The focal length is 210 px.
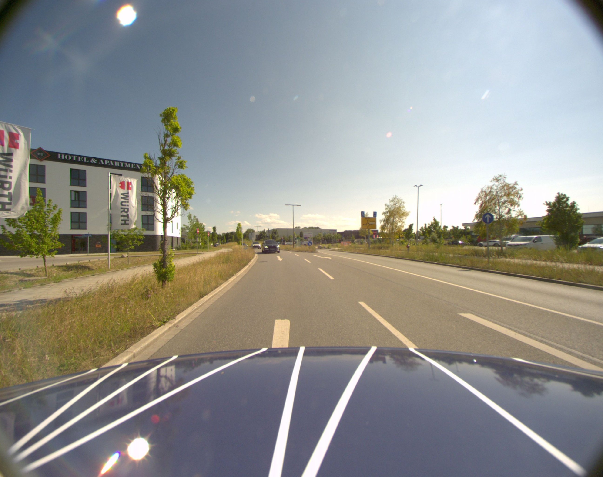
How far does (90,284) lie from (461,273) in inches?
607

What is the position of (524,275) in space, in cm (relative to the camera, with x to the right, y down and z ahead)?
(886, 137, 845)

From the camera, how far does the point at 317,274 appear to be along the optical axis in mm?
9812

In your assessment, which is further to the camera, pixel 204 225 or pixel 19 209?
pixel 204 225

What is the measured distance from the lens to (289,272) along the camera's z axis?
422 inches

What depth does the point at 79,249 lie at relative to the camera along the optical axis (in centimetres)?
3119

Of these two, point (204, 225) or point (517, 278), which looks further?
point (204, 225)

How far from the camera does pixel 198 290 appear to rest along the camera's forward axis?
612 cm

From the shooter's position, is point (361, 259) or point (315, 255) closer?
point (361, 259)

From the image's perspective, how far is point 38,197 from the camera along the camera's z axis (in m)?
11.2

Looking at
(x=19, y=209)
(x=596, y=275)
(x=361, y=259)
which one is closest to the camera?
(x=596, y=275)

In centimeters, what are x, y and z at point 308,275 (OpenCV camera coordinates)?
(27, 156, 955)

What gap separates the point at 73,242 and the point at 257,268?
3618 cm

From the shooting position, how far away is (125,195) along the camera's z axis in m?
15.4

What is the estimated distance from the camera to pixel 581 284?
6.80m

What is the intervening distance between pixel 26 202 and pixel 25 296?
18.6 feet

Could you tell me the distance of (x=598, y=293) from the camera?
6090mm

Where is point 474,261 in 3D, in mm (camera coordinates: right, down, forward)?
(10059, 1191, 12435)

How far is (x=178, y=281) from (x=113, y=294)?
1.87 m

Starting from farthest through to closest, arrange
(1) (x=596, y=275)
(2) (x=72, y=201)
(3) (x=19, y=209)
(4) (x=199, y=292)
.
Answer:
(2) (x=72, y=201) > (3) (x=19, y=209) > (1) (x=596, y=275) > (4) (x=199, y=292)

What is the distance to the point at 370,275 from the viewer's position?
29.9 feet

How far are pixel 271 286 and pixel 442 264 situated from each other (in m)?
10.3

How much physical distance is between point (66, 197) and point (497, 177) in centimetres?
5131
